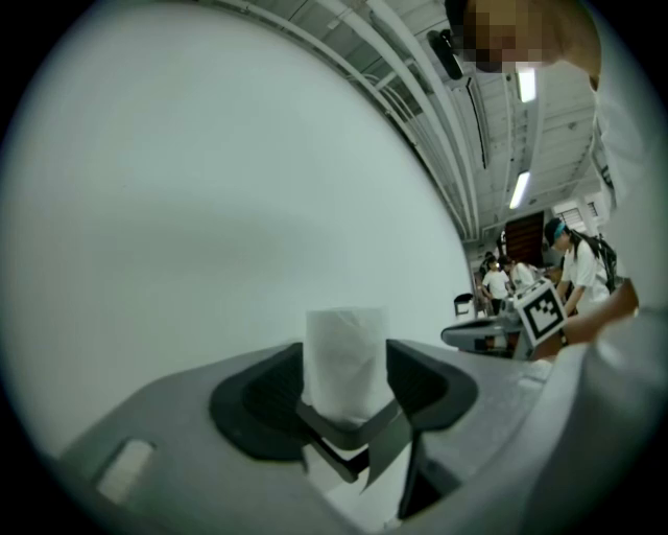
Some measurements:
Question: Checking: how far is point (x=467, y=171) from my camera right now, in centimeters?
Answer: 159.5 cm

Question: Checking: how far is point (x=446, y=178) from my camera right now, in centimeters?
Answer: 174.6 cm

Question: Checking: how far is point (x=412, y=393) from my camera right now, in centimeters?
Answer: 6.1 cm

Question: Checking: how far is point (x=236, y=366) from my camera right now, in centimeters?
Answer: 5.2 cm

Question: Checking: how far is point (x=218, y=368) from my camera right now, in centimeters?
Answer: 4.7 cm

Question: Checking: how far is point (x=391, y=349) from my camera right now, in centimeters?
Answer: 8.4 cm

